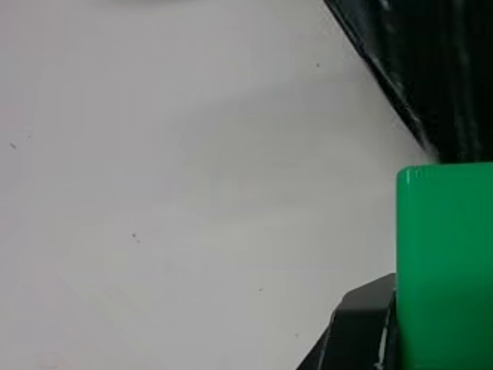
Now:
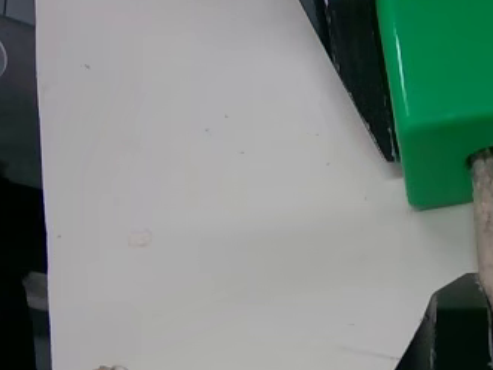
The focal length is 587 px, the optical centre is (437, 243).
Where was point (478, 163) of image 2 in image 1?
moved
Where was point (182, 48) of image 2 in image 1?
[116, 134]
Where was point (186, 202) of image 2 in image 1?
[103, 322]
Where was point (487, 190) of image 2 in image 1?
moved
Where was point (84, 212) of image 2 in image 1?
out of view
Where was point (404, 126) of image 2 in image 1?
moved
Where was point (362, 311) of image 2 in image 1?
out of view
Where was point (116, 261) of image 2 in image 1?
out of view
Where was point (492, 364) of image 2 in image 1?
on the gripper
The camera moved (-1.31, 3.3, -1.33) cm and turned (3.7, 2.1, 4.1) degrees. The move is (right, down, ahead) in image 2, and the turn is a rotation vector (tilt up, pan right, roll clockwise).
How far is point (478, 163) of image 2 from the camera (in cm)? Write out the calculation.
Same point in image 1: it moved, so can't triangulate
Depth ≈ 9.6 cm
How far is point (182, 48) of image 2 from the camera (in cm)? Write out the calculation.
Same point in image 1: (116, 134)
Lens distortion: small
With the camera's turn undone = (116, 134) rotated by (-3.7, -2.1, -4.1) degrees = (85, 195)
Disparity in y = 195 - 48 = 147 px
Pixels from centre = 195 - 243 = -48 px
Depth = (focal length * move down - pixels from centre * move ahead) / disparity = (587 * 3.3 - (-48) * (-1.33)) / 147 = (1937.1 - 63.84) / 147 = 1873.26 / 147 = 12.7 cm
